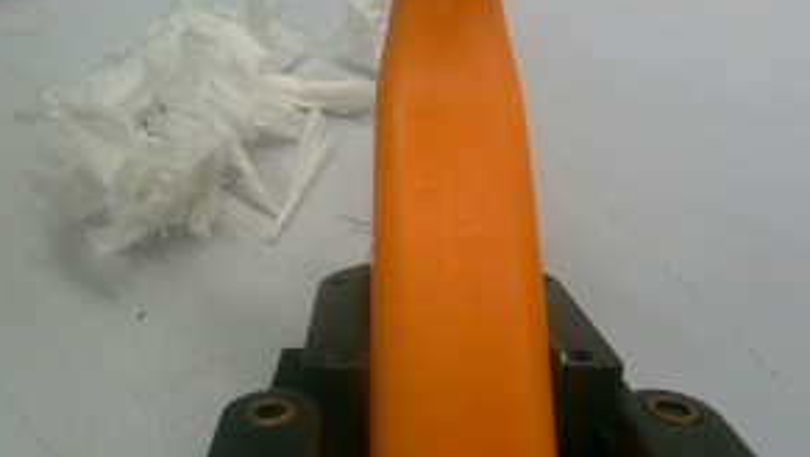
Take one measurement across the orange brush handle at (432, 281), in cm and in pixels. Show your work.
Physical size: about 2.2 cm
Endpoints: (374, 281), (541, 281)
Apparent size = 541 - 374 = 167 px
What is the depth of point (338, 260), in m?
0.209
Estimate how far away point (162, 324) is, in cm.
19.5
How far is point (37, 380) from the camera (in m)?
0.185
